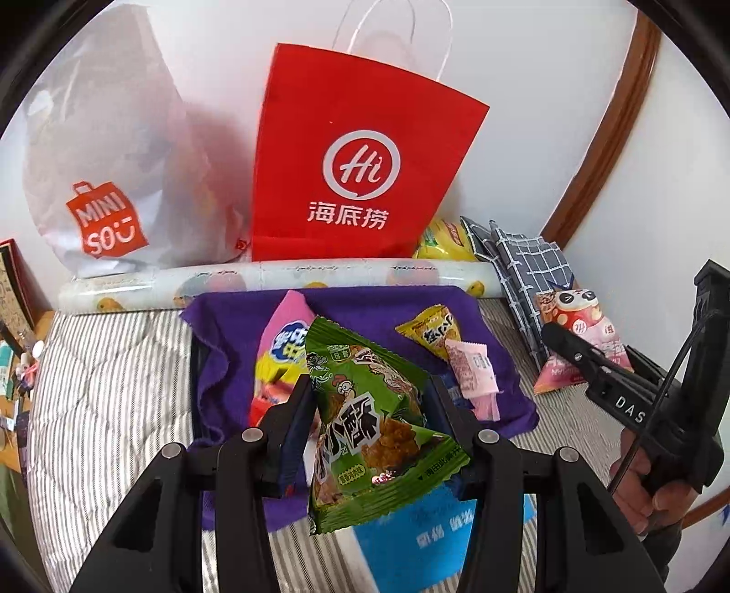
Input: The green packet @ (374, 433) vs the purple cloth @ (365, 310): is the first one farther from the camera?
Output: Nope.
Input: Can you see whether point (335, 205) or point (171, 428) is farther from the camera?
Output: Point (335, 205).
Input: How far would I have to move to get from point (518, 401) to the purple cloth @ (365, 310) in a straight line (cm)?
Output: It comes to 21.3cm.
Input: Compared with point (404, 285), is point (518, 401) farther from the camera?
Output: Nope.
